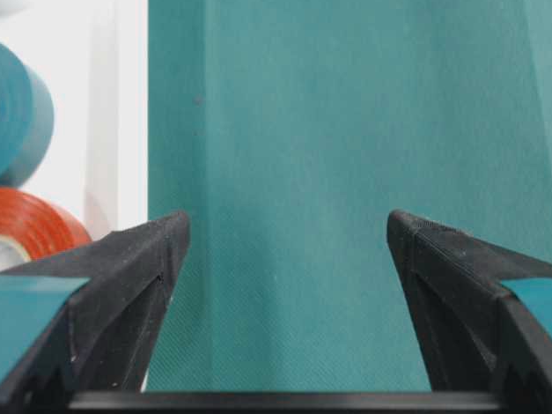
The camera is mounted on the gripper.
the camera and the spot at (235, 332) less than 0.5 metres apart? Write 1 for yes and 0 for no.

1

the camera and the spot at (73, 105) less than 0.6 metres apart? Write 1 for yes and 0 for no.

1

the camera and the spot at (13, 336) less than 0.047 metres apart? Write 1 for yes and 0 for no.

0

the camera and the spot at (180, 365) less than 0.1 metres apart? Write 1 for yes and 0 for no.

0

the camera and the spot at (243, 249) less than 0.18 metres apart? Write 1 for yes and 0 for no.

0

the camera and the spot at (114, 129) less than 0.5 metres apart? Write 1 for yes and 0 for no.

1

